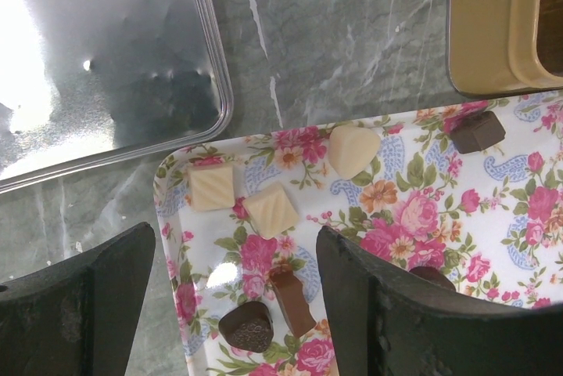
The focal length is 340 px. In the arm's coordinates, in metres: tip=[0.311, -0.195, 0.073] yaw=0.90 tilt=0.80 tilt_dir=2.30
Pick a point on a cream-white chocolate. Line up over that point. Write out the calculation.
Cream-white chocolate: at (353, 141)
Spot straight below the gripper: (223, 212)
Gap right in the image ≈ 0.070 m
Gap up in the image ≈ 0.041 m
Image right, in the arm's axes = (cos(yaw), sin(yaw)) = (cos(0.90), sin(0.90)) = (0.622, 0.783)
Image up, in the arm's axes = (-sin(yaw), cos(yaw)) = (-0.783, 0.622)
Move = gap right × image right + gap up × image up = 0.070 × (0.622, 0.783) + 0.041 × (-0.783, 0.622) = (0.011, 0.080) m
Target = tip + move = (0.311, -0.195) + (0.011, 0.080) = (0.322, -0.115) m
Length of the move = √(0.011² + 0.080²) = 0.081 m
Lined up to begin with (within 0.02 m)? 0.081 ≥ 0.02, so no
